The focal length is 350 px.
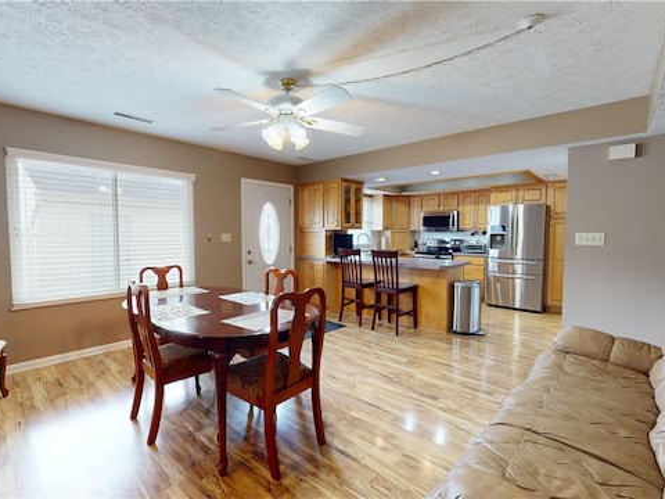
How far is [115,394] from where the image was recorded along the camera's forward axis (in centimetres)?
261

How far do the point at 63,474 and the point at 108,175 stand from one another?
110 inches

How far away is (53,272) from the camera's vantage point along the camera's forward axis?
3170mm

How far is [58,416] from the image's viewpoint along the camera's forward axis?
227cm

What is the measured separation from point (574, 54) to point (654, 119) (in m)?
1.05

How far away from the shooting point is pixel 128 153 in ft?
11.9

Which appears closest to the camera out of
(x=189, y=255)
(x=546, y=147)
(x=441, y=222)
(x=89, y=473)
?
(x=89, y=473)

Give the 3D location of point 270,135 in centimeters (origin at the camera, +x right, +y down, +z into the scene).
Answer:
(-44, -81, 245)

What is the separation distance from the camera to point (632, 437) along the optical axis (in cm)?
144

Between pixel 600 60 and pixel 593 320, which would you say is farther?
pixel 593 320

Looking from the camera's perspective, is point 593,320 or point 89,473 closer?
point 89,473

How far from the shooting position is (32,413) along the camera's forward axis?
2295 millimetres

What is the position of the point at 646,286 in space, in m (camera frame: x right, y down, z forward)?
(2.76, 0.32, 3.26)

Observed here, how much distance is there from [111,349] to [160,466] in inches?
87.3

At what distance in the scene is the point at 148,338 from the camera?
6.49 feet

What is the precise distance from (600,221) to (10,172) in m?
5.36

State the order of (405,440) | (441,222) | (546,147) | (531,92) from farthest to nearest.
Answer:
(441,222) > (546,147) > (531,92) > (405,440)

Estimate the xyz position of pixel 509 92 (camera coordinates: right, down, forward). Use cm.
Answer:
(136, -122, 281)

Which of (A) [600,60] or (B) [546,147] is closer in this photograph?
(A) [600,60]

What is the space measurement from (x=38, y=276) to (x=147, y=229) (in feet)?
3.59

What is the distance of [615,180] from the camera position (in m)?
3.35

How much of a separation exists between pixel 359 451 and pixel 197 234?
127 inches

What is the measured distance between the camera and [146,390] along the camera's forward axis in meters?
2.69
